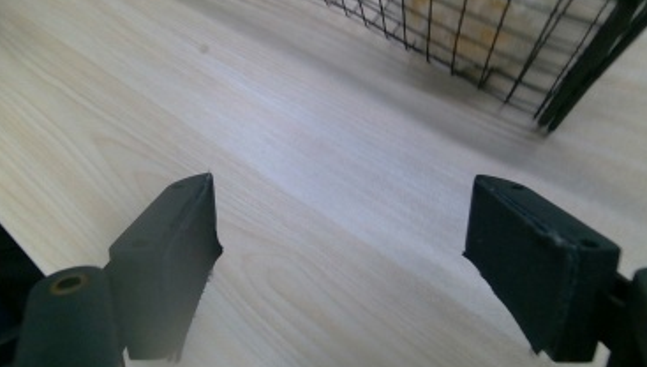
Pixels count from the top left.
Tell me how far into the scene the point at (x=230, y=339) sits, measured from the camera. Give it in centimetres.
I'd say 16.8 centimeters.

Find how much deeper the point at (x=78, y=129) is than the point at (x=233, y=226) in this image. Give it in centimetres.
Approximately 4.1 centimeters.

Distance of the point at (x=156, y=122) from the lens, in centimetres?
That's 21.3 centimeters.

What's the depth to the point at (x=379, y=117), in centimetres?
It's roughly 18.4 centimeters from the lens.

